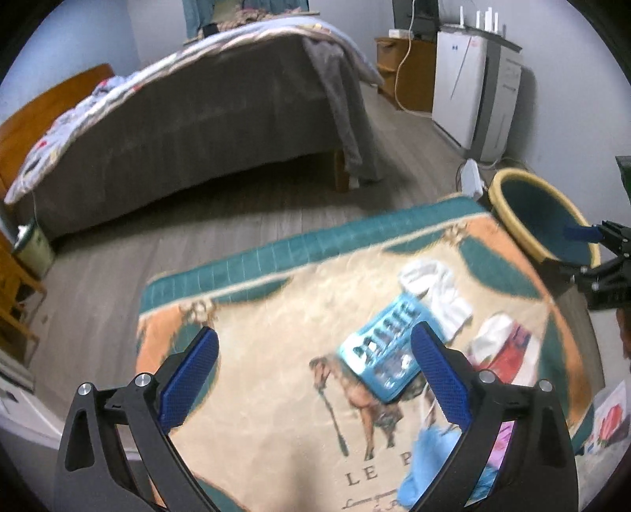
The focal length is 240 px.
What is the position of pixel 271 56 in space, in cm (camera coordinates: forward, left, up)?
(41.9, 10.5, 48.6)

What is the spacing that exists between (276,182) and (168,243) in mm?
412

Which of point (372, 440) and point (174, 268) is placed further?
point (174, 268)

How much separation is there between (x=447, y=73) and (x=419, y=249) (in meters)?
1.04

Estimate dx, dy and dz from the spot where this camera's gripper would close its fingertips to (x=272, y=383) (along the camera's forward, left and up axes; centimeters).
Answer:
(7.1, 4.0, -7.8)

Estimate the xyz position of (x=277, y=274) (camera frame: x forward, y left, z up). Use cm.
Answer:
(26.4, 4.2, -1.6)

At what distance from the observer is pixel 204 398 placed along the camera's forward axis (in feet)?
0.62

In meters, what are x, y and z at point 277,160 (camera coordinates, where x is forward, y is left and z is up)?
(0.625, 0.104, 0.274)

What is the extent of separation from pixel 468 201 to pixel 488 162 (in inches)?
32.48

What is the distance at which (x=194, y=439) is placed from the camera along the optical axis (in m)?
0.16

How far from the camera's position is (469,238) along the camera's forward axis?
0.880ft

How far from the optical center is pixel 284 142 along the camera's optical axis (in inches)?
22.88

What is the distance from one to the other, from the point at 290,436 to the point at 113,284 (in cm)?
76.4

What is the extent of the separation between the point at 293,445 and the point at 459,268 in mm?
253

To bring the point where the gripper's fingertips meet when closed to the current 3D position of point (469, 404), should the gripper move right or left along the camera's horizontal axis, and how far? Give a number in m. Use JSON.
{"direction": "right", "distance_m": 0.050}

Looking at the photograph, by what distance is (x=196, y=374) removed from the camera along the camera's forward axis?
8.5cm

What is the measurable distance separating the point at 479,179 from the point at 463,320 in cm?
65.9

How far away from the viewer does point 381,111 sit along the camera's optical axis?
121.6 centimetres

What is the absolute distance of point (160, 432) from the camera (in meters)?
0.04

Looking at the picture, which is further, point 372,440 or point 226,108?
point 226,108

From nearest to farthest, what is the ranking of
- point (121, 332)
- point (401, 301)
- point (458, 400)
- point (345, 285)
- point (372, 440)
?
point (458, 400) → point (372, 440) → point (401, 301) → point (345, 285) → point (121, 332)

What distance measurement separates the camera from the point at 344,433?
16.8 cm

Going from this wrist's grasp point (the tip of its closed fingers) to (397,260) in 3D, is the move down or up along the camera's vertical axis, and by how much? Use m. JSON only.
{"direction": "up", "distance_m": 0.034}

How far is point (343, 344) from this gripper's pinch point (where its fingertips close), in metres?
0.09

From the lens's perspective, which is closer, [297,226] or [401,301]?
[401,301]

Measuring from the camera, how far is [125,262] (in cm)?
63.7

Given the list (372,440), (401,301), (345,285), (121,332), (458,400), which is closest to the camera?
(458,400)
